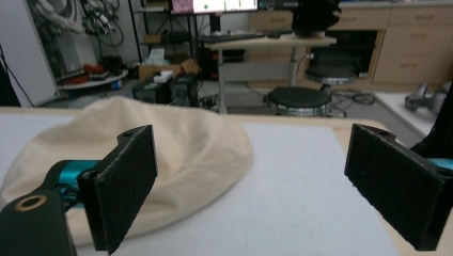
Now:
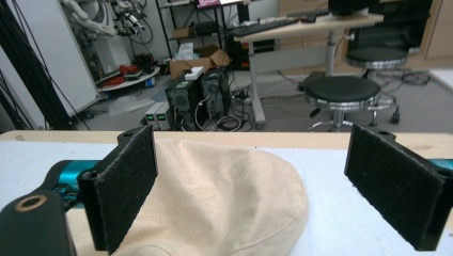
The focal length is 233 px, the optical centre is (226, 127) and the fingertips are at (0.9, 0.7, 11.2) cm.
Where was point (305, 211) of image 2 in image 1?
[248, 157]
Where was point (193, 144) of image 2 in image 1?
[157, 107]
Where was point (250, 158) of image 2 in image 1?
[206, 115]
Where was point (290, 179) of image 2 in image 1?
[238, 134]
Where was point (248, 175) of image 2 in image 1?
[202, 126]
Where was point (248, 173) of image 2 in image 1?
[202, 125]
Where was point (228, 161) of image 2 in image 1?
[186, 119]
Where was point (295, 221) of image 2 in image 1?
[239, 161]
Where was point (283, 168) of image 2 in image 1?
[234, 125]
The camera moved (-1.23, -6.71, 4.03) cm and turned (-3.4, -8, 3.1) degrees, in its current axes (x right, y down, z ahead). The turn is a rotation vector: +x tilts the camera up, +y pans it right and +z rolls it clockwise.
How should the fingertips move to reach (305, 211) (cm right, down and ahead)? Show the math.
Same point in image 1: (248, 157)
Lens distortion: small
With the camera's turn undone = (248, 157) rotated by (3.4, 8, -3.1) degrees = (283, 141)
Parallax in y = 141 - 211 = -70 px
Pixels from centre = 141 - 127 = 14 px
Depth = (focal length · move down - pixels from centre · move ahead) / parallax = (233 · (-6.71) - 14 · 4.03) / (-70) = (-1563.43 - 56.42) / (-70) = -1619.85 / (-70) = 23.1 cm
Right of the camera = (x - centre x) · depth / focal length = (305 - 226) · 23.1 / 233 = 7.8 cm
Down from the camera = (y - centre y) · depth / focal length = (211 - 127) · 23.1 / 233 = 8.3 cm
Offset = (right, down, depth) - fingertips = (7.8, 8.3, 23.1) - (0.9, 0.7, 11.2) = (6.9, 7.6, 11.9) cm
Between the fingers? no
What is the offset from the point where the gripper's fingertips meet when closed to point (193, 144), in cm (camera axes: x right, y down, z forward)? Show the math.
Same point in image 1: (157, 107)
Lens distortion: small
With the camera's turn undone = (157, 107) rotated by (3.4, 8, -3.1) degrees = (190, 97)
Parallax in y = 97 - 144 = -47 px
Pixels from centre = 97 - 127 = -30 px
Depth = (focal length · move down - pixels from centre · move ahead) / parallax = (233 · (-6.71) - (-30) · 4.03) / (-47) = (-1563.43 - (-120.9)) / (-47) = -1442.53 / (-47) = 30.7 cm
Right of the camera = (x - centre x) · depth / focal length = (193 - 226) · 30.7 / 233 = -4.3 cm
Down from the camera = (y - centre y) · depth / focal length = (144 - 127) · 30.7 / 233 = 2.2 cm
Offset = (right, down, depth) - fingertips = (-4.3, 2.2, 30.7) - (0.9, 0.7, 11.2) = (-5.2, 1.5, 19.5) cm
Between the fingers? no
